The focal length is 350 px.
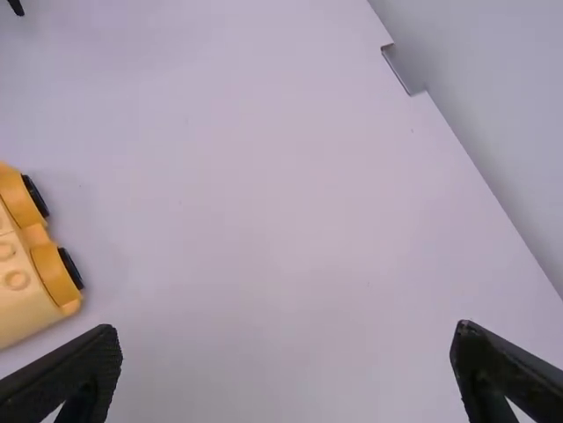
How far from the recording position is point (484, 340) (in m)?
0.080

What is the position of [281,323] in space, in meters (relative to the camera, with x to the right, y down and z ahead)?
(-0.001, 0.077, 0.247)

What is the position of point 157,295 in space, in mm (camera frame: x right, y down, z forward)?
(-81, 51, 222)

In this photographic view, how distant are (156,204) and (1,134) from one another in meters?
0.103

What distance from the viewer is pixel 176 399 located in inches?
8.19

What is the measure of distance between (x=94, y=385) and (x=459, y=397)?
11.84 inches

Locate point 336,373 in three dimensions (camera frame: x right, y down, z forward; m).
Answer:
(0.039, 0.115, 0.251)

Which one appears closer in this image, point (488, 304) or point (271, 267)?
point (271, 267)

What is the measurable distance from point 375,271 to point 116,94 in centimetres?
24.5

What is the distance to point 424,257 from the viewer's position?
0.316 m

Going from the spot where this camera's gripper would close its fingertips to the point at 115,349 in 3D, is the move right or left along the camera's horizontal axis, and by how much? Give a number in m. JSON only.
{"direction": "left", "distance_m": 0.046}

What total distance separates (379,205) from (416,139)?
100 millimetres

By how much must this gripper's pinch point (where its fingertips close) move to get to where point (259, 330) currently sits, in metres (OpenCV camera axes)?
(-0.017, 0.045, 0.144)

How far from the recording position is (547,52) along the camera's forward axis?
1.019ft

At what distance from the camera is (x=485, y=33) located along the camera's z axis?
34.3 centimetres

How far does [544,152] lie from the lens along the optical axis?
0.344 meters

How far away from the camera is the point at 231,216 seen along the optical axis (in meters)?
0.257

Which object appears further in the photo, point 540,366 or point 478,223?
point 478,223

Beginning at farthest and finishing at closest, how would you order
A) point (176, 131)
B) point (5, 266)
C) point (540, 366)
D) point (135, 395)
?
point (176, 131) > point (135, 395) > point (5, 266) > point (540, 366)

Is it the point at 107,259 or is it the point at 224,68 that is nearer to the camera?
the point at 107,259

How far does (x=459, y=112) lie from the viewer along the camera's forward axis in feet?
1.295

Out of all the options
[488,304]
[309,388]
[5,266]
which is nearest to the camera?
[5,266]

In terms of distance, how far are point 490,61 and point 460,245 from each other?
191 mm

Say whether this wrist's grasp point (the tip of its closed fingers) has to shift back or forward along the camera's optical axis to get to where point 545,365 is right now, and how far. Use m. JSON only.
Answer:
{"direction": "back", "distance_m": 0.028}

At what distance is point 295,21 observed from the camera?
34.6cm

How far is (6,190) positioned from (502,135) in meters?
0.433

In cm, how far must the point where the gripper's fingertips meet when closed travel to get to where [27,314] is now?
14.9
